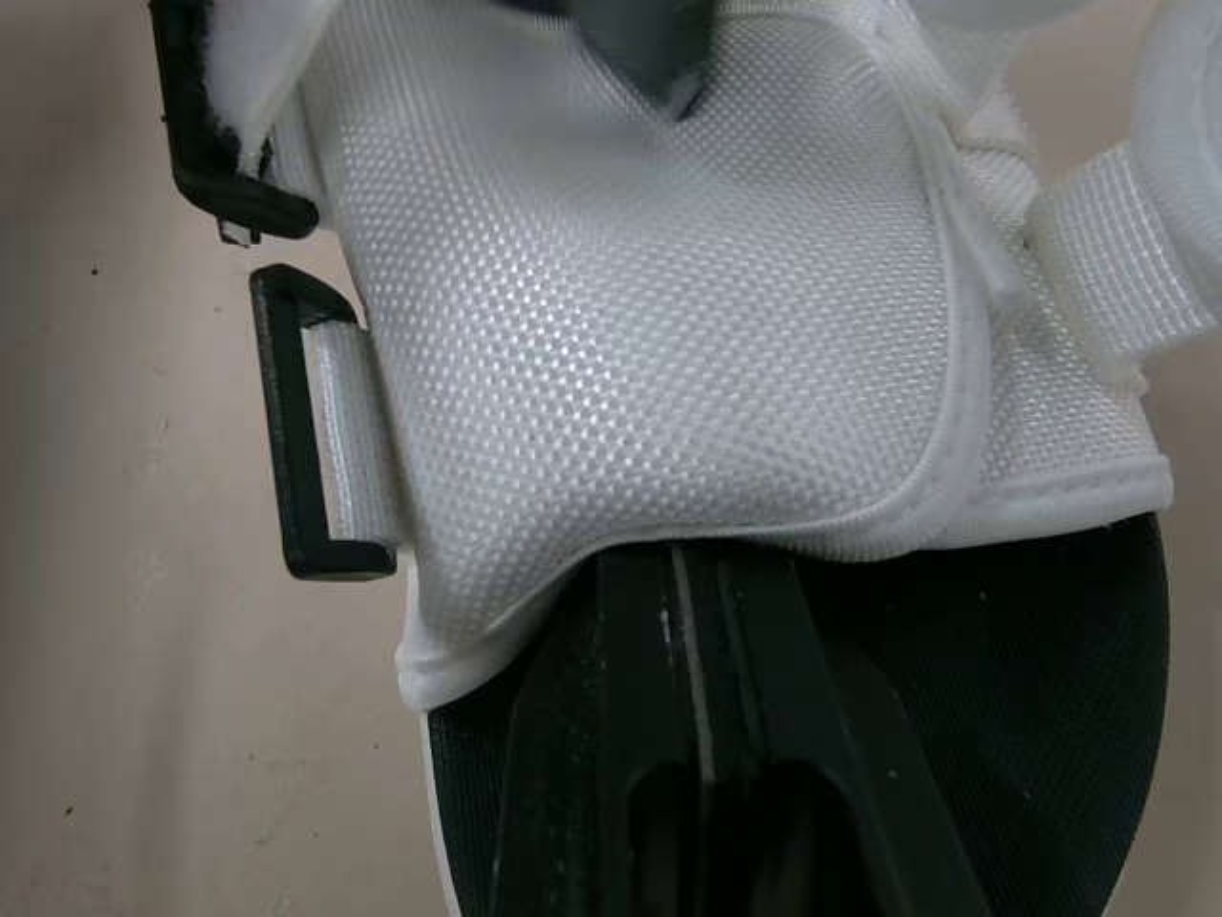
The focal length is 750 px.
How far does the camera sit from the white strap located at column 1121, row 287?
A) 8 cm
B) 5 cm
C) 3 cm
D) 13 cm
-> A) 8 cm
